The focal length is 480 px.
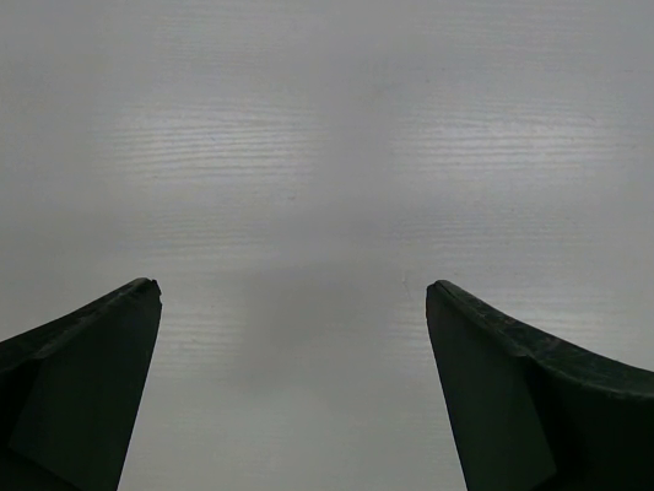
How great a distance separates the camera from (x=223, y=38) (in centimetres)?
26.4

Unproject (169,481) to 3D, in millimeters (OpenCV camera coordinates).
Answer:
(-96, 144, 291)

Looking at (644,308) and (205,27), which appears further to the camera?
(644,308)

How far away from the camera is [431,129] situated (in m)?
0.276

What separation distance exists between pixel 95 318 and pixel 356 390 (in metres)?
0.208

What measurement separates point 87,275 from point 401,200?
18.8 cm

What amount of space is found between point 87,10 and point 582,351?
0.289 meters

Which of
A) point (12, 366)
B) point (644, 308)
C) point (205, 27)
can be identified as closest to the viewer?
point (12, 366)

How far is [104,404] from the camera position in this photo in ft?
0.361

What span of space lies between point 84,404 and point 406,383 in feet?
0.728

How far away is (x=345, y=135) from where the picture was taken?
0.897 ft

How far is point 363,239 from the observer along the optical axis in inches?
11.05

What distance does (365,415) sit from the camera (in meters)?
0.293

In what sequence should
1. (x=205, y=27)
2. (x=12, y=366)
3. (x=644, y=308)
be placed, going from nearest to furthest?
(x=12, y=366) < (x=205, y=27) < (x=644, y=308)

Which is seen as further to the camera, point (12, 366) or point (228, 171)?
point (228, 171)

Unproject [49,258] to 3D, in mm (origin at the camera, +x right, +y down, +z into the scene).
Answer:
(-161, 7, 272)

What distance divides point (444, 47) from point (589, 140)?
0.101m

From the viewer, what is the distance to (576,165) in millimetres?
283

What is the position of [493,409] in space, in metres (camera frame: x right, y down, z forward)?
(0.034, 0.034, 0.100)

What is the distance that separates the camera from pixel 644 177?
0.286 metres

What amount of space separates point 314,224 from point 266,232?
0.028 m

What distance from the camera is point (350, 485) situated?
0.297 metres

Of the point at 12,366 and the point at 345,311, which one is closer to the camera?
the point at 12,366
